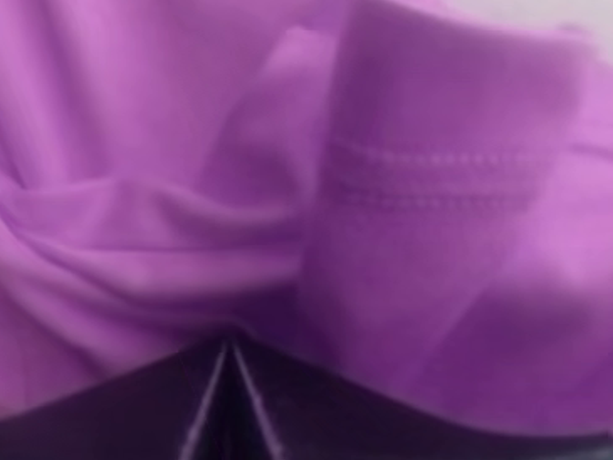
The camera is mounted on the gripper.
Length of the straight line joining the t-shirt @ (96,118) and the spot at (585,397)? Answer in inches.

approx 4 inches

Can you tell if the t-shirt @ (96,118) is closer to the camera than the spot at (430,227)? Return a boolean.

false

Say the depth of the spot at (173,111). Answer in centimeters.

It's about 11 centimeters away.

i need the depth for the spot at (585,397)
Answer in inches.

Somewhere near 3 inches.

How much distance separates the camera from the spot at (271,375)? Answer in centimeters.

Close to 8 centimeters.

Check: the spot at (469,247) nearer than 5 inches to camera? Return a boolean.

true

